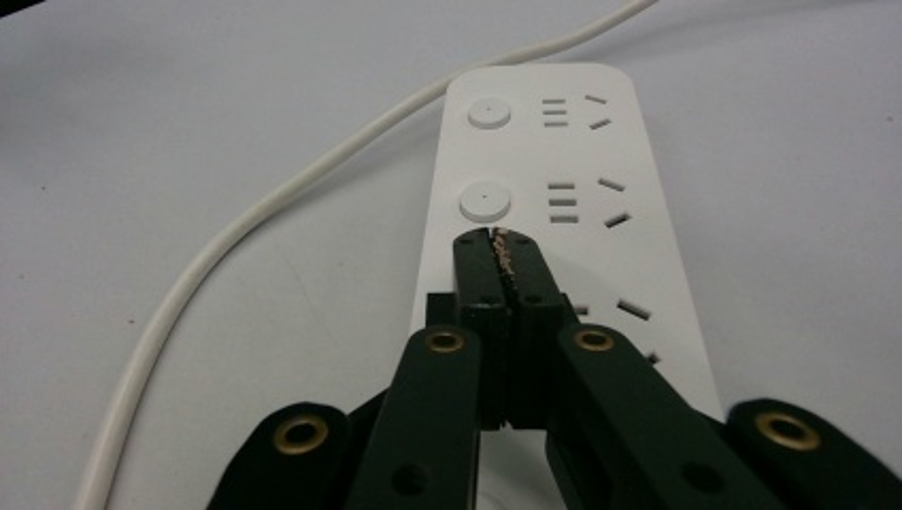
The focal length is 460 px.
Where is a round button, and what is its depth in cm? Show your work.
Location: (483, 196)
Opposite edges: (460, 201), (509, 201)
Size in the image = 509 − 460 = 49 px
Actual size ≈ 1.4 cm
Distance = focal length × actual size ÷ size in the image = 460 × 1.4 ÷ 49 = 13.1 cm
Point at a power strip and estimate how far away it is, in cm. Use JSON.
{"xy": [545, 173], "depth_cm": 13.8}
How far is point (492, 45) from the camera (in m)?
0.25
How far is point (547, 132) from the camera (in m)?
0.15
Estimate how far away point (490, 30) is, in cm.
26.4
